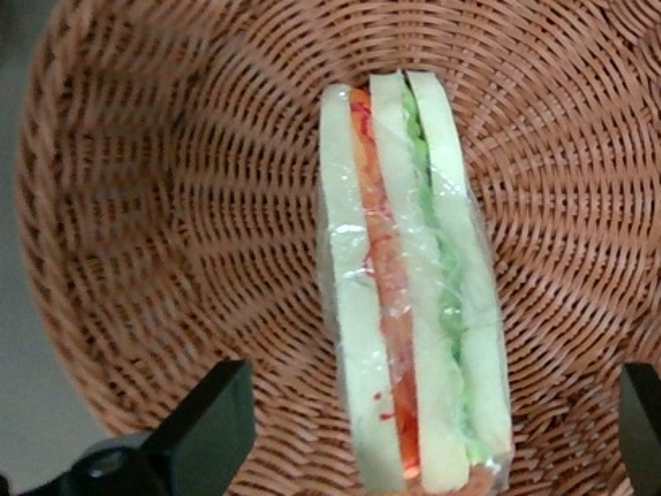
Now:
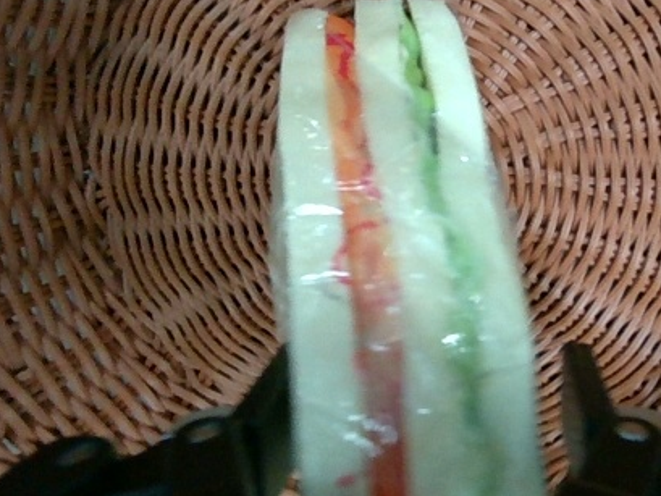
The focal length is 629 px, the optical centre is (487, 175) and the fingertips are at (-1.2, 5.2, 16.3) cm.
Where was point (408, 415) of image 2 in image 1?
[414, 356]
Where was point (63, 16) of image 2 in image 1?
[156, 98]
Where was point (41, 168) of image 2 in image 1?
[141, 211]
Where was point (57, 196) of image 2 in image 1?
[152, 231]
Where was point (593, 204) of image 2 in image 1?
[555, 214]
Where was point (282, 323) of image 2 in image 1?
[329, 308]
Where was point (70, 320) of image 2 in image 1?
[166, 324]
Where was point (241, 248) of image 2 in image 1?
[292, 262]
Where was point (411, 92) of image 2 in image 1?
[412, 144]
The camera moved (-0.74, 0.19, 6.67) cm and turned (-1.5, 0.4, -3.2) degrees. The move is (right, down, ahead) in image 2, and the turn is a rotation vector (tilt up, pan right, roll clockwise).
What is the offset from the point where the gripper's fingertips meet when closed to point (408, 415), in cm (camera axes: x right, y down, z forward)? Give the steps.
Same point in image 1: (414, 356)
Lens distortion: small
With the camera's turn undone = (414, 356) rotated by (1.5, -0.4, 3.2) degrees = (401, 334)
Shift in y = 334 - 415 = -81 px
Pixels from centre = 334 - 175 = 159 px
Depth = (focal length * move down - pixels from centre * move ahead) / shift = (629 * 0.19 - 159 * 6.67) / (-81) = (119.51 - 1060.53) / (-81) = -941.02 / (-81) = 11.6 cm
Right of the camera = (x - centre x) * depth / focal length = (408 - 487) * 11.6 / 629 = -1.5 cm
Down from the camera = (y - centre y) * depth / focal length = (415 - 175) * 11.6 / 629 = 4.4 cm
From the fingertips = (right, down, depth) - fingertips = (-1.5, 4.4, 11.6) - (-1.2, 5.2, 16.3) = (-0.3, -0.8, -4.7) cm
Is that point where the fingertips would close? maybe
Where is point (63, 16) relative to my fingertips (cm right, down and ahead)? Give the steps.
Same point in image 1: (156, 98)
Lens distortion: small
With the camera's turn undone = (156, 98) rotated by (1.5, -0.4, 3.2) degrees = (154, 62)
Shift in x = 154 - 63 = 91 px
Pixels from centre = 154 - 487 = -333 px
Depth = (focal length * move right - pixels from centre * move ahead) / shift = (629 * (-0.74) - (-333) * 6.67) / 91 = (-465.46 - (-2221.11)) / 91 = 1755.65 / 91 = 19.3 cm
Right of the camera = (x - centre x) * depth / focal length = (63 - 487) * 19.3 / 629 = -13.0 cm
Down from the camera = (y - centre y) * depth / focal length = (16 - 175) * 19.3 / 629 = -4.9 cm
From the fingertips = (right, down, depth) - fingertips = (-13.0, -4.9, 19.3) - (-1.2, 5.2, 16.3) = (-11.8, -10.1, 3.0) cm
Is that point where the fingertips would close? no
